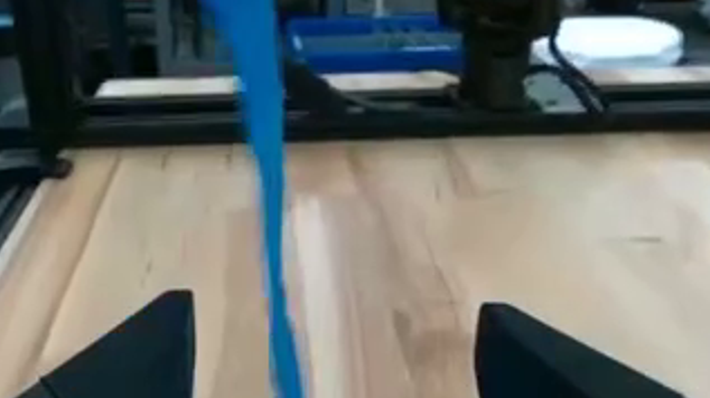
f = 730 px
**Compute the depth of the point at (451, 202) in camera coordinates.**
49.7 cm

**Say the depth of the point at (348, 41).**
207.8 cm

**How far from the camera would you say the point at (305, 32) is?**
215.8 cm

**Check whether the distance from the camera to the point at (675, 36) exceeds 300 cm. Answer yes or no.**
no

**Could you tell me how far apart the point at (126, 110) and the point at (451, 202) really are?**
29.2 cm

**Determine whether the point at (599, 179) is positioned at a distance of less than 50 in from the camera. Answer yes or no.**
yes

